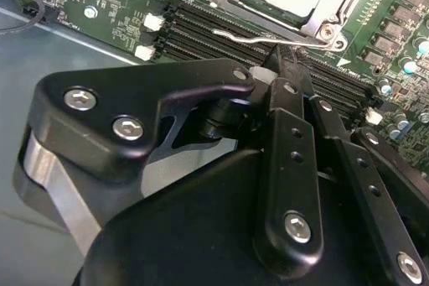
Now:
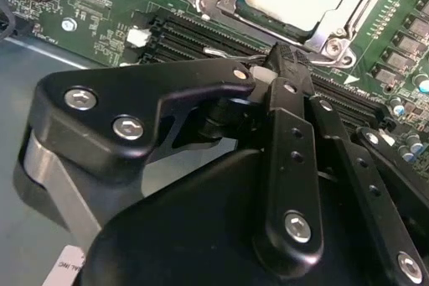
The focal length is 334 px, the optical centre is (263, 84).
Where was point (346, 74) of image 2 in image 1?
[338, 57]
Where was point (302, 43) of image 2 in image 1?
[299, 28]
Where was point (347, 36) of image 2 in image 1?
[339, 22]
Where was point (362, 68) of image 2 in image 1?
[353, 51]
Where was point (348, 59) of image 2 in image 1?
[340, 43]
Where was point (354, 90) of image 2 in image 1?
[345, 71]
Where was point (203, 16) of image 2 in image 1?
[210, 4]
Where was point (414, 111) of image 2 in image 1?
[400, 92]
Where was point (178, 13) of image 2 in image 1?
[188, 2]
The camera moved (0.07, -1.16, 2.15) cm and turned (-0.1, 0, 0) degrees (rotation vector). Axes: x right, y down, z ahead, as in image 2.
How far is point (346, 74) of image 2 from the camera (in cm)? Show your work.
Same point in image 1: (338, 57)
Lens distortion: small
Without the rotation = (338, 57) rotated by (0.1, 0, 0) degrees = (338, 56)
Parallax in y = 56 - 74 = -18 px
Pixels from centre = 56 - 84 = -28 px
Depth = (focal length * move down - pixels from centre * move ahead) / parallax = (334 * (-1.16) - (-28) * 2.15) / (-18) = (-387.44 - (-60.2)) / (-18) = -327.24 / (-18) = 18.2 cm
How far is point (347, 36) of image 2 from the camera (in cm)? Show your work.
Same point in image 1: (339, 22)
Lens distortion: small
Without the rotation = (339, 22) rotated by (0.1, 0, 0) degrees = (339, 21)
Parallax in y = 21 - 36 = -15 px
Pixels from centre = 21 - 84 = -63 px
Depth = (focal length * move down - pixels from centre * move ahead) / parallax = (334 * (-1.16) - (-63) * 2.15) / (-15) = (-387.44 - (-135.45)) / (-15) = -251.99 / (-15) = 16.8 cm
